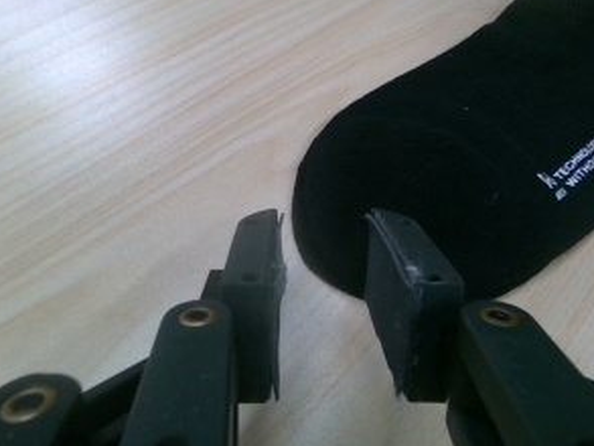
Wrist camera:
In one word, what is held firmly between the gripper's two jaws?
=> Nothing
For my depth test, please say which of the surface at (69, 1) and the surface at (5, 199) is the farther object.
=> The surface at (69, 1)
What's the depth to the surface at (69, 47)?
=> 17.4 cm
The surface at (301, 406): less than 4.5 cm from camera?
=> No
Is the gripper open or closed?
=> It is open
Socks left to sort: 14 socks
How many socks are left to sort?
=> 14 socks
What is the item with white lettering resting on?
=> The black sock is lying on a light wooden surface.
